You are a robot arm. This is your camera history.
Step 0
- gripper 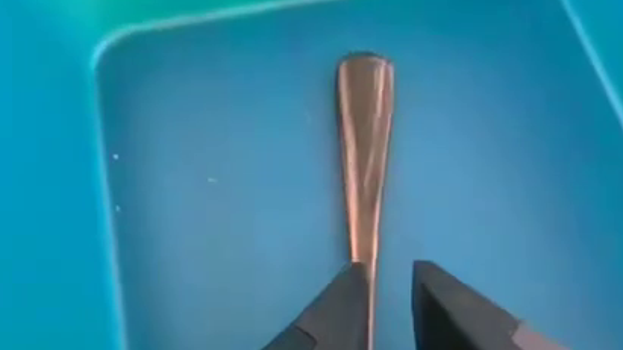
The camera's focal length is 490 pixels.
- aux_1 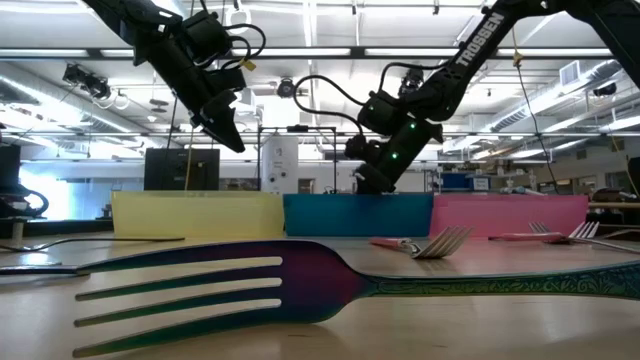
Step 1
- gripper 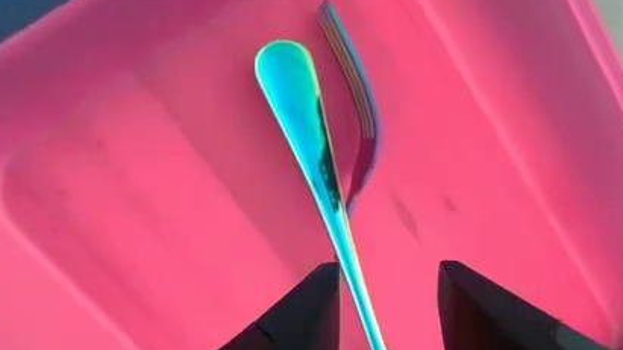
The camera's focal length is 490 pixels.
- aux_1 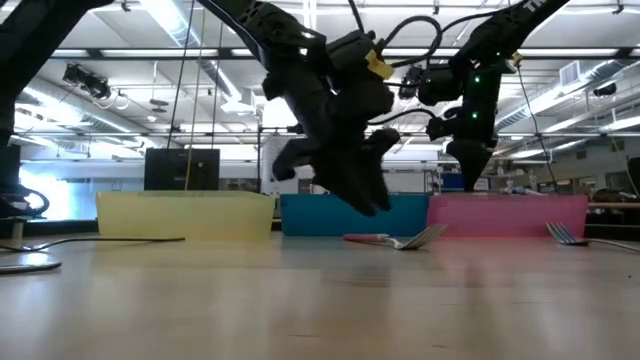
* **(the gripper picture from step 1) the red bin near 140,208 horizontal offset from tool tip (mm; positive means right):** -83
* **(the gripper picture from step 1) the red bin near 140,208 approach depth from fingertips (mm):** 63
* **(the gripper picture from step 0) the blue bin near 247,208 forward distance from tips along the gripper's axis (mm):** 40
